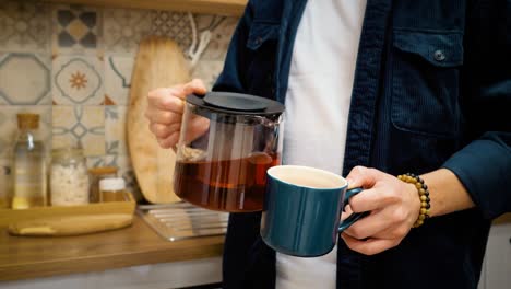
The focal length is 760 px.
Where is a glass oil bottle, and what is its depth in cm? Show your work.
Location: (28, 165)
Edge pixels: (28, 114), (30, 207)
Apparent size = √((30 − 28)² + (207 − 114)²) = 93 px
Real size ≈ 18.7 cm
Depth = focal length × real size / apparent size = 760 × 18.7 / 93 = 152.8 cm
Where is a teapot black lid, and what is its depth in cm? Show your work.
Location: (236, 103)
Edge pixels: (187, 99), (284, 107)
Apparent size = √((284 − 187)² + (107 − 99)²) = 97 px
Real size ≈ 12.7 cm
Depth = focal length × real size / apparent size = 760 × 12.7 / 97 = 99.5 cm
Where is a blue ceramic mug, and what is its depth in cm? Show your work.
Location: (305, 210)
Edge pixels: (270, 246), (339, 175)
Apparent size = √((339 − 270)² + (246 − 175)²) = 99 px
Real size ≈ 11.8 cm
Depth = focal length × real size / apparent size = 760 × 11.8 / 99 = 90.6 cm
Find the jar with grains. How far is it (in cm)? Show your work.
Location: (69, 177)
Edge pixels: (67, 148), (70, 205)
Apparent size = √((70 − 67)² + (205 − 148)²) = 57 px
Real size ≈ 11.6 cm
Depth = focal length × real size / apparent size = 760 × 11.6 / 57 = 154.7 cm
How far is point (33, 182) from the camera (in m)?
1.53
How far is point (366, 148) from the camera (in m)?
1.11
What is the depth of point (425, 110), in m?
1.09
